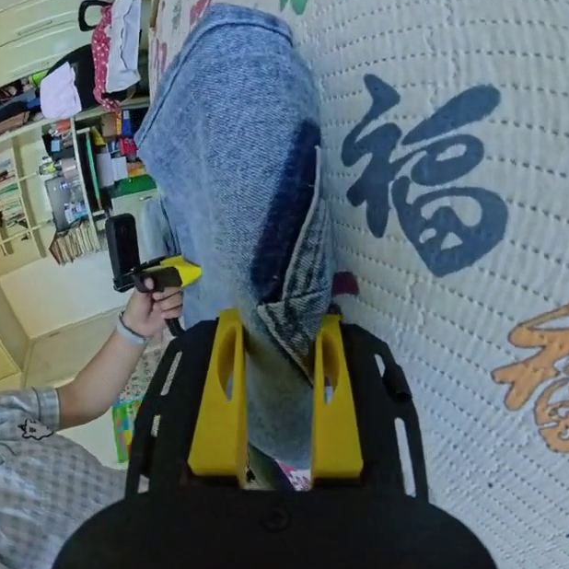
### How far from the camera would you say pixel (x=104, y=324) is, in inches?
About 102.8 in

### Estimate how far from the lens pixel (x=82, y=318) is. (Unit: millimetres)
About 2564 mm

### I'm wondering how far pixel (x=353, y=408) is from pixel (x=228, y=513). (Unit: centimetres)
About 4.6 cm

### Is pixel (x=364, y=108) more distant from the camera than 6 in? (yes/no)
No

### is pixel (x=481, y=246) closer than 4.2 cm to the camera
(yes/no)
No

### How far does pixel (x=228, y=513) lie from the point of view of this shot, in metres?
About 0.039 m

